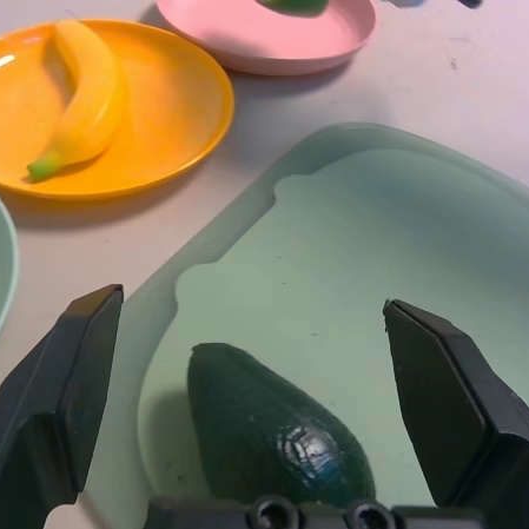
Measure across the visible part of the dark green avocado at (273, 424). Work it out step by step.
Physical span ≈ 5.6 cm
Endpoints: (193, 421), (346, 428)
Apparent span = √((346 - 193)² + (428 - 421)²) = 153 px
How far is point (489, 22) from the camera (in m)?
0.459
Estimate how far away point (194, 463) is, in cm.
20.7
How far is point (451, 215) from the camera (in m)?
0.303
